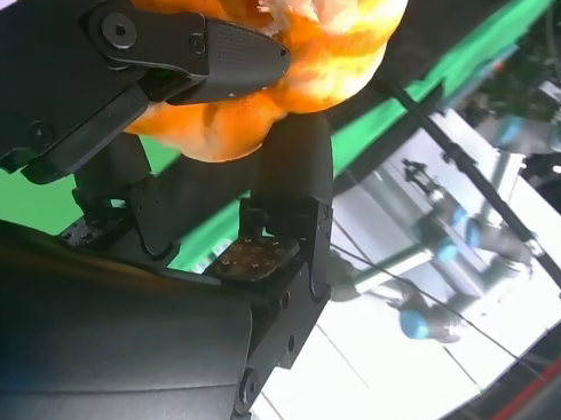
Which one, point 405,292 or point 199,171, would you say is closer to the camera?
point 199,171

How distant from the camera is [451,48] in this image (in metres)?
0.946

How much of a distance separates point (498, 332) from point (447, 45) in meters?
1.514

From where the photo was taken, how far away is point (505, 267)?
1720 millimetres

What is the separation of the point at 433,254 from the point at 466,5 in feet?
2.616

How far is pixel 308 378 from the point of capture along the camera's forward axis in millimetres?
2065

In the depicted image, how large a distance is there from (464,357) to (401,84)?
1487mm

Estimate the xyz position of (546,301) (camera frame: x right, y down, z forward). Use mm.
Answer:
(1148, 394, 1980)

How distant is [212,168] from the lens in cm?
92.4

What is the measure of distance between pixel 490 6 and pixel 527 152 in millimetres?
769

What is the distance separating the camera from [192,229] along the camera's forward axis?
2.994ft

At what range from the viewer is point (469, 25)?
0.951m

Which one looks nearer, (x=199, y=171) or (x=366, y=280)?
(x=199, y=171)

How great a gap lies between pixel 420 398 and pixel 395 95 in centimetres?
159.2

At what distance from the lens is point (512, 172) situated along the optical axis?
161.7 centimetres

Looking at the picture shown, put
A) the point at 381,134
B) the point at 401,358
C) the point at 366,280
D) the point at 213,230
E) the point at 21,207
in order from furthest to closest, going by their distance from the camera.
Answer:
the point at 401,358, the point at 366,280, the point at 381,134, the point at 213,230, the point at 21,207

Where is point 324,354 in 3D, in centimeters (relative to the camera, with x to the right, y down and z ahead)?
(20.5, 67.6, 213.2)

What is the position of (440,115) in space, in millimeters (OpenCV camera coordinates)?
(743, -445, 2085)

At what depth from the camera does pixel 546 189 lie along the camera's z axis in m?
5.387

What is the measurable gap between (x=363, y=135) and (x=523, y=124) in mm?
792

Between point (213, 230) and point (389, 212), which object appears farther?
point (389, 212)

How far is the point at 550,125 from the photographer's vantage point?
1.285 meters

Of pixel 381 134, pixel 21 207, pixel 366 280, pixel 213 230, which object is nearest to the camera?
pixel 21 207
